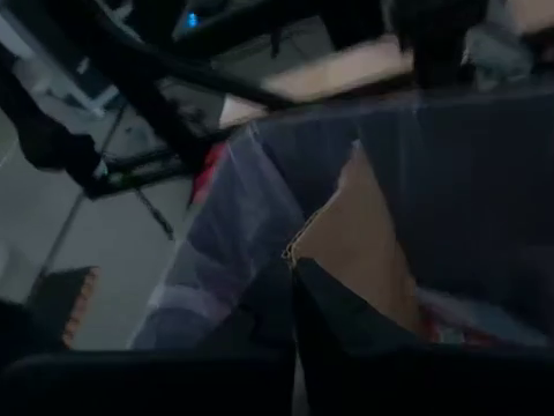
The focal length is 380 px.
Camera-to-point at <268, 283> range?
3.3 inches

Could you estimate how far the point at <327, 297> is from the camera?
3.1 inches

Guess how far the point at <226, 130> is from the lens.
22.0 inches

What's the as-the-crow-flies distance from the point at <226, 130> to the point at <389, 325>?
20.5 inches

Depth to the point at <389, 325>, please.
2.6 inches

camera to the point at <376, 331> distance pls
2.5 inches

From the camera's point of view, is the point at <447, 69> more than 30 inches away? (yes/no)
no

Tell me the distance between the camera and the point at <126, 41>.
17.0 inches

